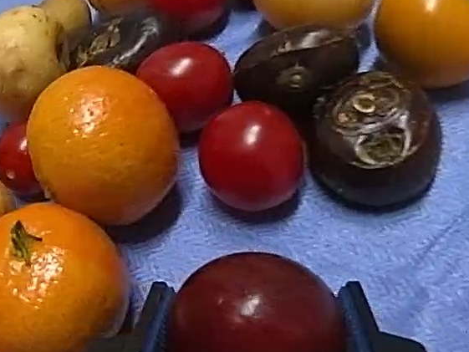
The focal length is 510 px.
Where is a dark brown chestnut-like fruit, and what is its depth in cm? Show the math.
Position in the image: (375, 145)
Endpoints: (311, 139), (440, 139)
Apparent size = 440 - 311 = 129 px
True size ≈ 3.7 cm
Depth = focal length · true size / apparent size = 510 · 3.7 / 129 = 14.6 cm
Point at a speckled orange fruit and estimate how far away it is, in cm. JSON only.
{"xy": [45, 278], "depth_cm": 11.2}
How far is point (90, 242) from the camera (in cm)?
12.1
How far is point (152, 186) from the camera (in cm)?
13.8
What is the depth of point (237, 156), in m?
0.139
